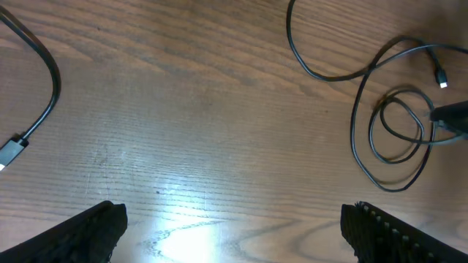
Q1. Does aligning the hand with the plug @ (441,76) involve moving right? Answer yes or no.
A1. yes

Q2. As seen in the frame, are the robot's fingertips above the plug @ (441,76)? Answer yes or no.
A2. no

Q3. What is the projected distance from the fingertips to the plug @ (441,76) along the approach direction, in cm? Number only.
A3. 28.5

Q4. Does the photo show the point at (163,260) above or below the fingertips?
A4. below

